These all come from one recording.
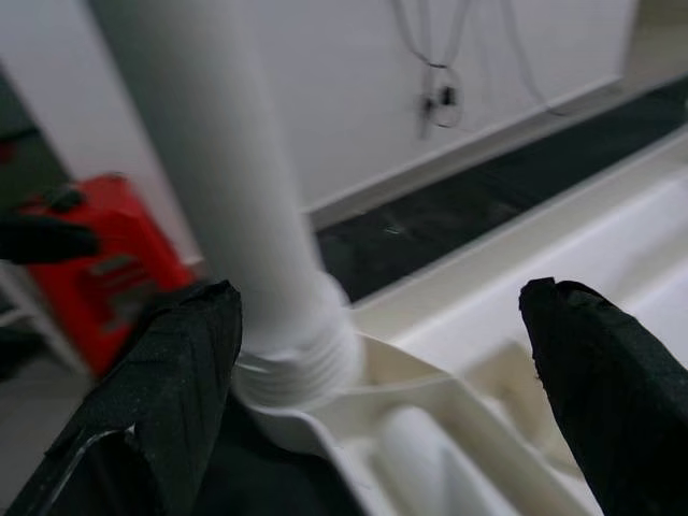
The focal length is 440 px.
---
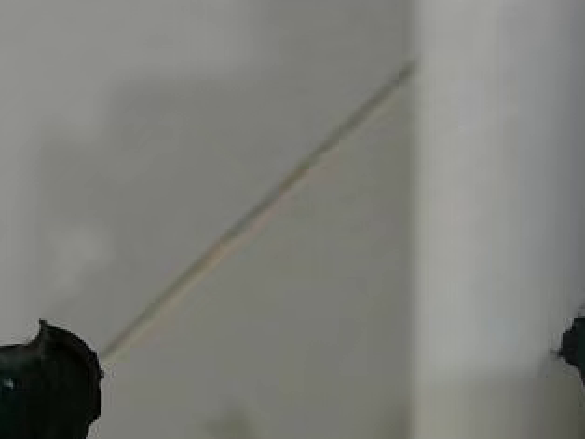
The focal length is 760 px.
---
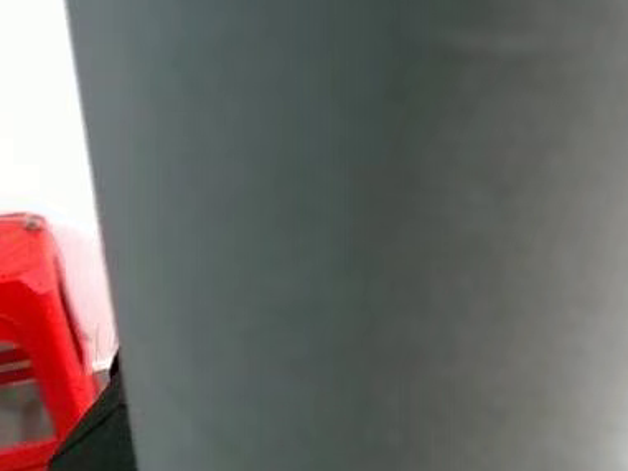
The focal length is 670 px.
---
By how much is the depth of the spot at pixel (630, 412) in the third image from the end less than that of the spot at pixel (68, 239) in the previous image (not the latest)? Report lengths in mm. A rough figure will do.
96 millimetres
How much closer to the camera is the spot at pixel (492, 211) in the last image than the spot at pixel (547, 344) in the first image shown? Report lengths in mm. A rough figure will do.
20 millimetres
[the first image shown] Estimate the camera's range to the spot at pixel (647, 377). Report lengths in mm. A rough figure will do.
65 millimetres
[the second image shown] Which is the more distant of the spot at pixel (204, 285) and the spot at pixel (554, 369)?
the spot at pixel (204, 285)
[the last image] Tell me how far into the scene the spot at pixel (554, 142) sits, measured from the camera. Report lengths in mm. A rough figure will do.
69 millimetres
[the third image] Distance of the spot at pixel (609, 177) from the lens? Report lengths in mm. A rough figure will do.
71 millimetres
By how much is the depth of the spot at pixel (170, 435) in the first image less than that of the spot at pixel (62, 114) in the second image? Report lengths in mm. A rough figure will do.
91 millimetres
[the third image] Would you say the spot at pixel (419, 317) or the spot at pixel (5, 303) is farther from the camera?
the spot at pixel (5, 303)
